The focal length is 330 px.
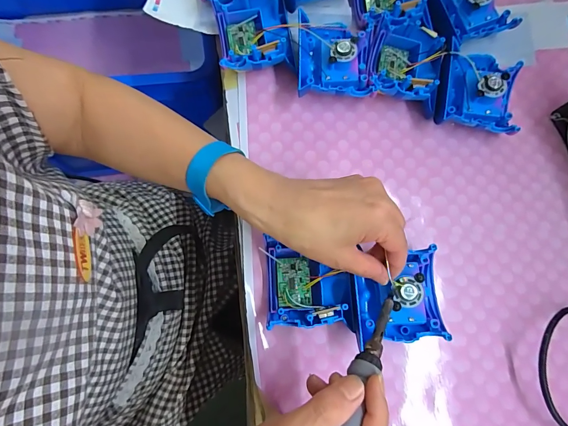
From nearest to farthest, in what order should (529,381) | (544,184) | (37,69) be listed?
1. (37,69)
2. (529,381)
3. (544,184)

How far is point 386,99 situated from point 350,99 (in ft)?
0.130

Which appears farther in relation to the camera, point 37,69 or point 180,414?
point 180,414

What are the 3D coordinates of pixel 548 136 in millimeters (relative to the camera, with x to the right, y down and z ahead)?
(298, -86, 376)

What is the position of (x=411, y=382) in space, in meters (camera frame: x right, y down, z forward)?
(0.117, 0.156, 0.307)

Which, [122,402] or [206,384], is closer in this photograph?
[122,402]

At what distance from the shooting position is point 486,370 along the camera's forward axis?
313 mm

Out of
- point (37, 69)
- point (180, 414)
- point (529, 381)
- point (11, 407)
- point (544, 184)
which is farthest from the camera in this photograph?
point (180, 414)

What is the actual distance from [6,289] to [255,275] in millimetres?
188

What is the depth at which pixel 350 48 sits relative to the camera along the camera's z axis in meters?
0.336

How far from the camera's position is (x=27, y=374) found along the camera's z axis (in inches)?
7.25

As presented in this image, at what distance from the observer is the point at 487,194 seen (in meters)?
0.354

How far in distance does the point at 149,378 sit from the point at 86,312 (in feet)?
0.688

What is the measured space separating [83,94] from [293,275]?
0.746 feet

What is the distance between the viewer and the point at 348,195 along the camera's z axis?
0.237m

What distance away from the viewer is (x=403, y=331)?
29.6 cm

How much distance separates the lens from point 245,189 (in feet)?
0.800

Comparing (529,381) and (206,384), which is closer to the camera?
(529,381)

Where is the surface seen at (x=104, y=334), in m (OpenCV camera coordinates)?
(-0.167, 0.113, 0.309)

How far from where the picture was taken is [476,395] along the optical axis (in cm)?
30.7

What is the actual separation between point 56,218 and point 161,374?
289mm

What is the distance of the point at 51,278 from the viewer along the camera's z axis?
19.8 centimetres

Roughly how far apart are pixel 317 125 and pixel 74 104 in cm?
22.4
